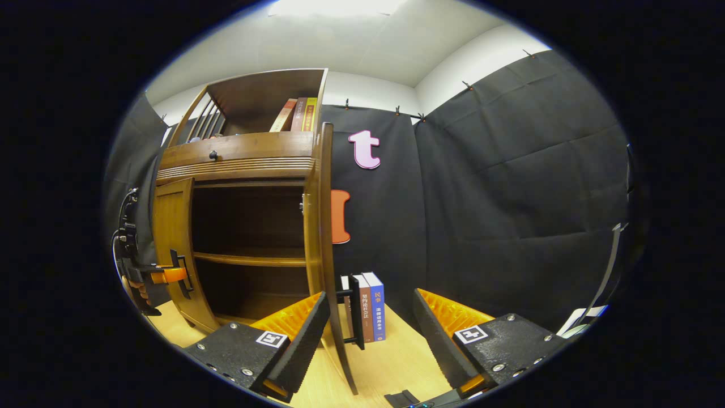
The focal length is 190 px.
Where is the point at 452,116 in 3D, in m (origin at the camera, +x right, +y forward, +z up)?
(0.572, 0.928, 0.675)

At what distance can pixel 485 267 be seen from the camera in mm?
673

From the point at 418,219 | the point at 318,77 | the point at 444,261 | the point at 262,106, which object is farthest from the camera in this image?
the point at 418,219

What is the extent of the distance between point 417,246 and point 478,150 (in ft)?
2.44

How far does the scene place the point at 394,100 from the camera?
193.4 cm

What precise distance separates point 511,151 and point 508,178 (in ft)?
0.46

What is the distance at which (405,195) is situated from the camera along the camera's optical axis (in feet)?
3.68

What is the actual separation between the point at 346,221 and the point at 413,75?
2558mm

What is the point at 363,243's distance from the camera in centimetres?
103.0

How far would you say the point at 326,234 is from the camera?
0.517 ft

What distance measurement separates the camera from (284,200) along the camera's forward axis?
76.0 cm

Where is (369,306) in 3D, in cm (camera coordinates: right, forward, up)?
(1.6, 48.5, -34.3)

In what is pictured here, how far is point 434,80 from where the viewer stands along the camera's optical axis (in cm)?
167.7

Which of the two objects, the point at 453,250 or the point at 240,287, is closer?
the point at 240,287

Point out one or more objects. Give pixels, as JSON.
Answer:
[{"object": "light wooden floor", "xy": [391, 362]}]

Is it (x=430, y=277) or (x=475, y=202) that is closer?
(x=475, y=202)

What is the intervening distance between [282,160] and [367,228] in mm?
721

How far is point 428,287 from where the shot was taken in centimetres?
103.6
